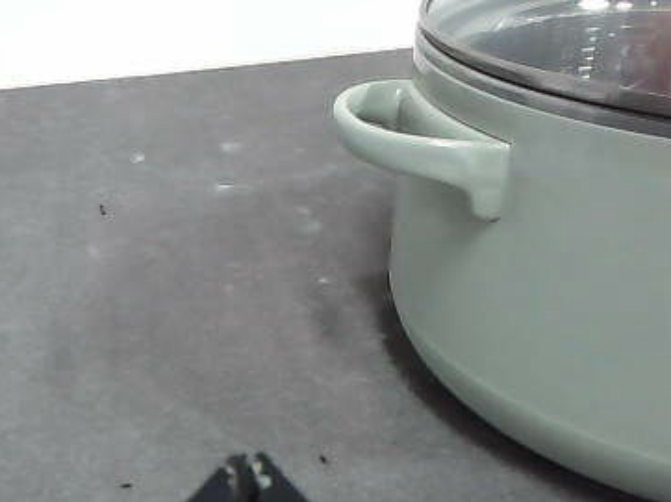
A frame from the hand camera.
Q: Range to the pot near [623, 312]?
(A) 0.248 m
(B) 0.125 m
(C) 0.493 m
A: (A) 0.248 m
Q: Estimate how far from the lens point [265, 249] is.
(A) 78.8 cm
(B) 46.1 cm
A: (B) 46.1 cm
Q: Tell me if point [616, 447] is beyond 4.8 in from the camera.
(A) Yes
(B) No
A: (A) Yes
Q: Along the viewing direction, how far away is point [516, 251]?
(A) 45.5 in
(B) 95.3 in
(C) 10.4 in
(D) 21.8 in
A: (C) 10.4 in
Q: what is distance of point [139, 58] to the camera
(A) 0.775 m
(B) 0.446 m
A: (A) 0.775 m
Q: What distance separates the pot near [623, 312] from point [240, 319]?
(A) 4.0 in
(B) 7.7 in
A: (B) 7.7 in
